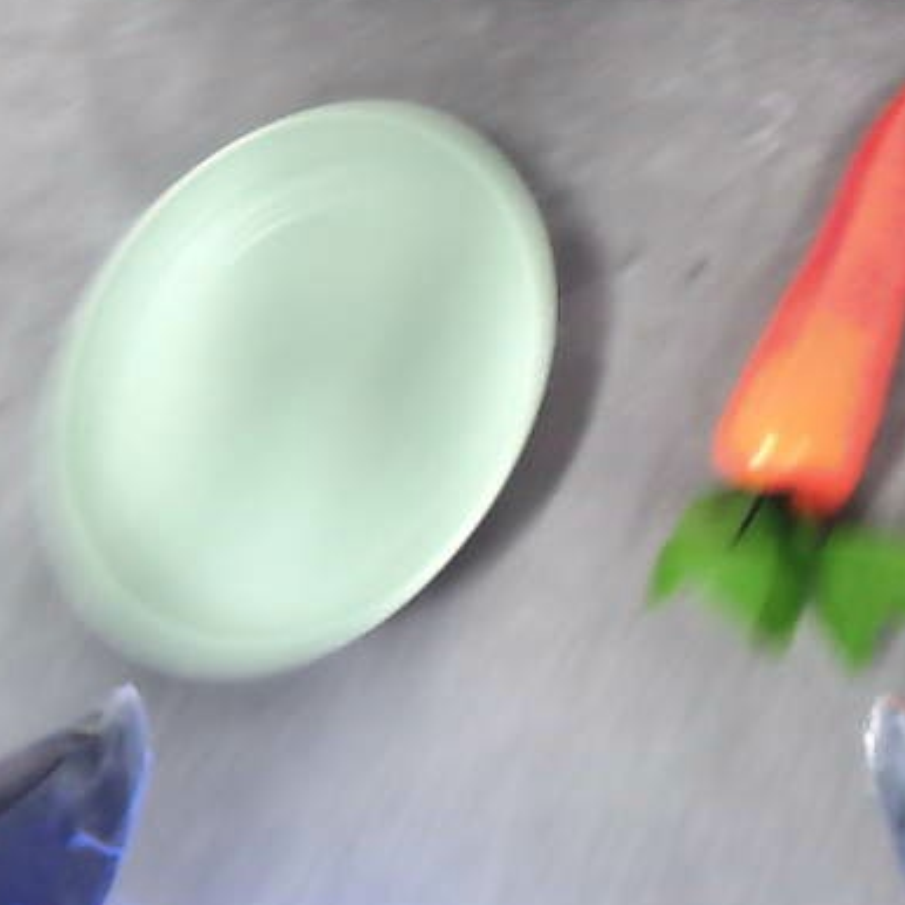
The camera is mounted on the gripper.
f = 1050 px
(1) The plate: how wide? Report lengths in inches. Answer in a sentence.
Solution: My estimate is 9 in.
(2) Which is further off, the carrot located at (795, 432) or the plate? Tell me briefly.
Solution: The plate.
